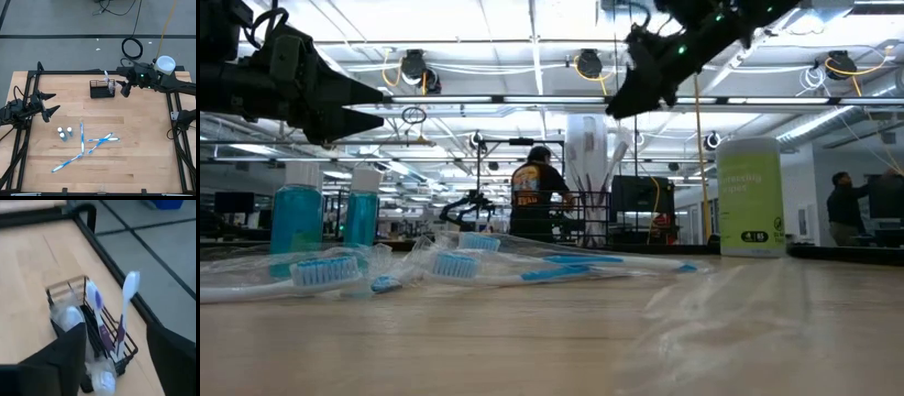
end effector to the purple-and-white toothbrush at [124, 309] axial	9.8 cm
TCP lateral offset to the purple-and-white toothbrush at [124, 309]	right: 1.9 cm
